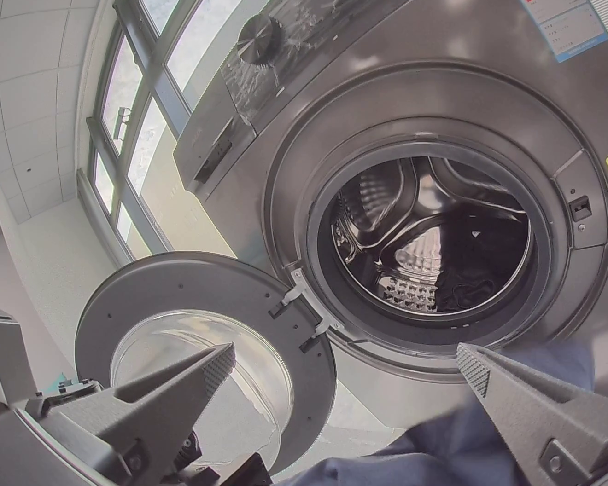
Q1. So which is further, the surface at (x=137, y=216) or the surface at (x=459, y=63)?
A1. surface at (x=137, y=216)

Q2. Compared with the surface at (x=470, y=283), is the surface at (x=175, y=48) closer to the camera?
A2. No.

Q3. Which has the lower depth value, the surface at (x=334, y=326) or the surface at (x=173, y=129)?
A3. surface at (x=334, y=326)

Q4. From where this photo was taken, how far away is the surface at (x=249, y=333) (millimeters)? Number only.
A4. 350

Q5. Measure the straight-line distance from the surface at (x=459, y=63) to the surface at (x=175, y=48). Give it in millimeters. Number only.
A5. 1875

